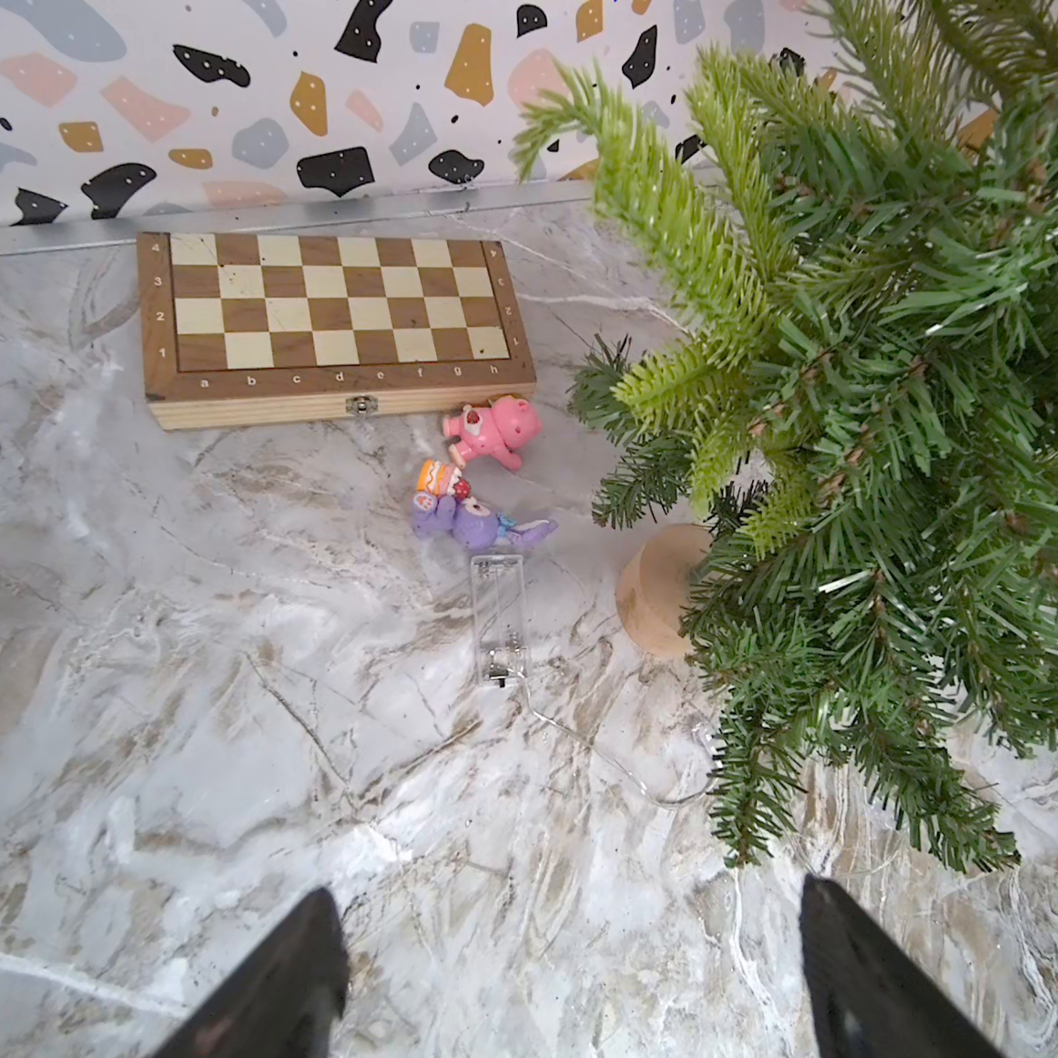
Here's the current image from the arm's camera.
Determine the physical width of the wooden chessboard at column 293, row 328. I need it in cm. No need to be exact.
roughly 12 cm

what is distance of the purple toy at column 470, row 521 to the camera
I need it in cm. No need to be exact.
roughly 38 cm

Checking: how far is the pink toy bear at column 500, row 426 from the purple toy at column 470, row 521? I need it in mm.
roughly 74 mm

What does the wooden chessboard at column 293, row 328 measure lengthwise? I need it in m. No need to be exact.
roughly 0.23 m

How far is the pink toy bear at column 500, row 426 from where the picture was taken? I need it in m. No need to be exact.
roughly 0.42 m

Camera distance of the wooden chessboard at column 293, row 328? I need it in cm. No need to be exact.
roughly 39 cm

